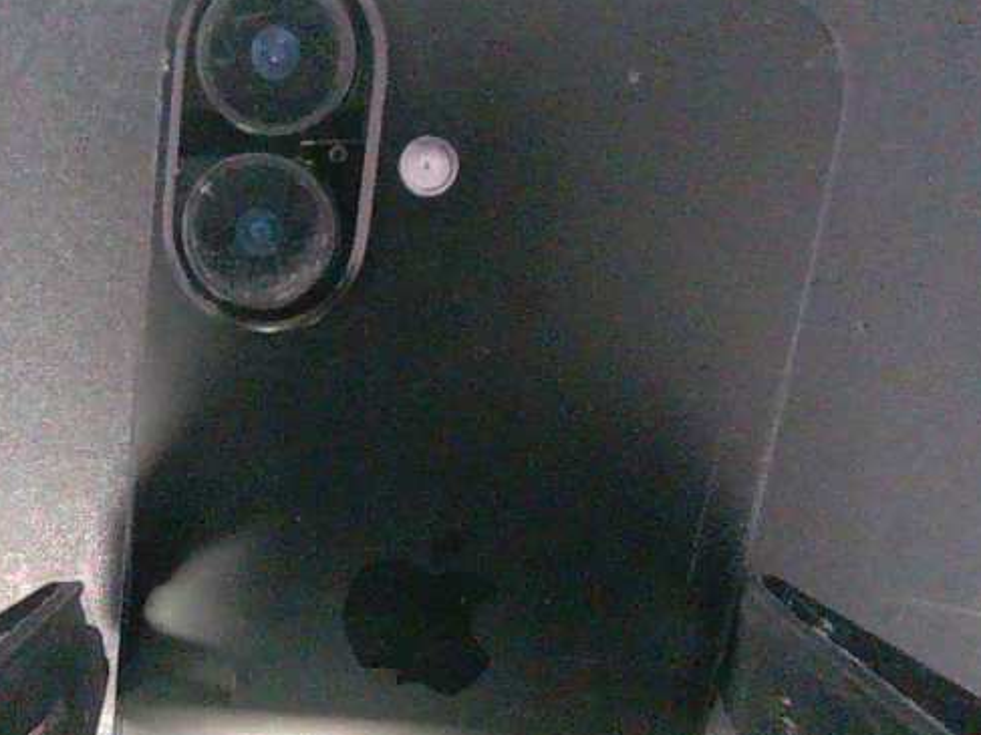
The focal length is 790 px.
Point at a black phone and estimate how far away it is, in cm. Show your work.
Location: (488, 196)
Endpoints: (141, 370), (775, 424)
Apparent span = sqrt((775 - 141)**2 + (424 - 370)**2) = 636 px
True span ~ 7.4 cm
Distance = focal length * true span / apparent span = 790 * 7.4 / 636 = 9.2 cm
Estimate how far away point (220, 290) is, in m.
0.089
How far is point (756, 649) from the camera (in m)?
0.086
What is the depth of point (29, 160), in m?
0.091
